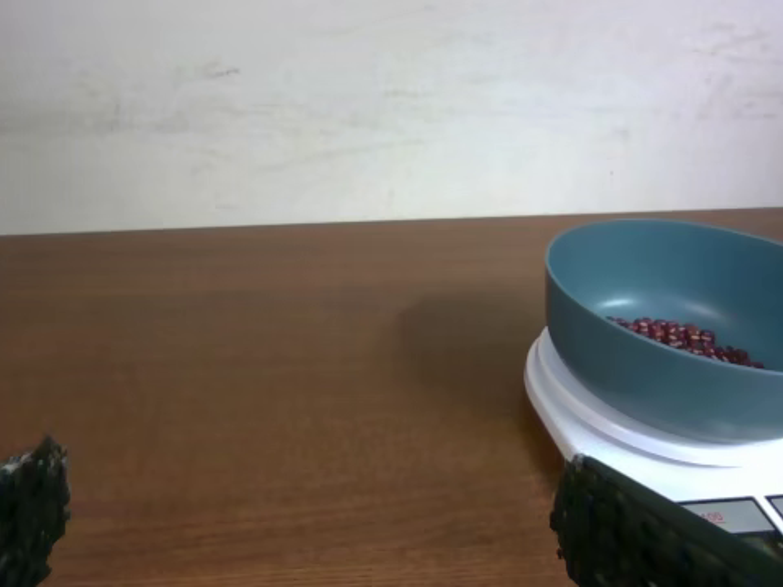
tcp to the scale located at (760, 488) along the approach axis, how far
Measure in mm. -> 128 mm
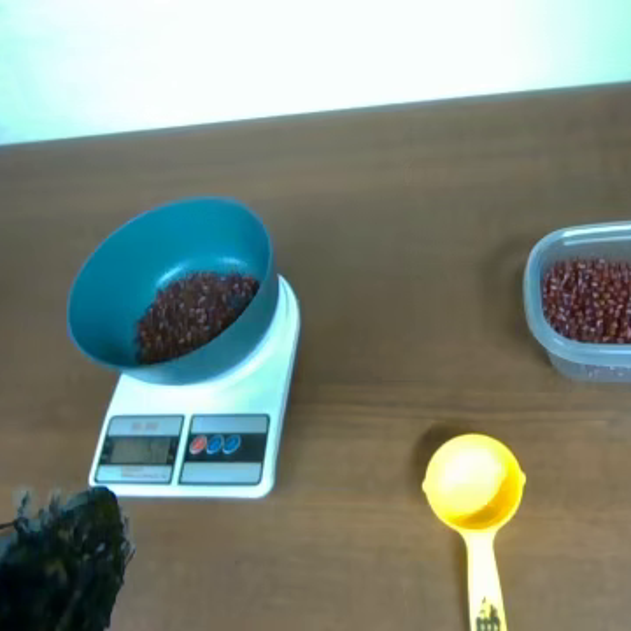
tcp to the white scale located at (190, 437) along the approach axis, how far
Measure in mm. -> 298 mm
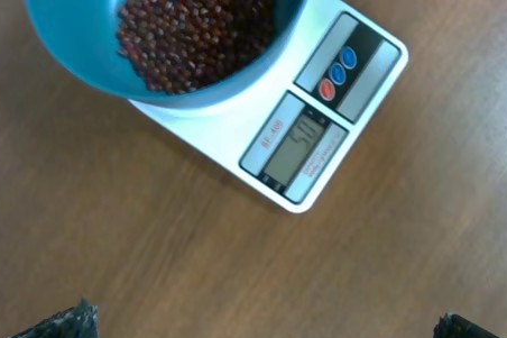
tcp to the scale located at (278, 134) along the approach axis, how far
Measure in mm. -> 195 mm
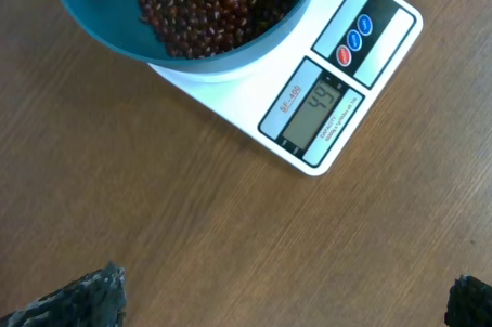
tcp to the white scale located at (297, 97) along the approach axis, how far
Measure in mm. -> 194 mm
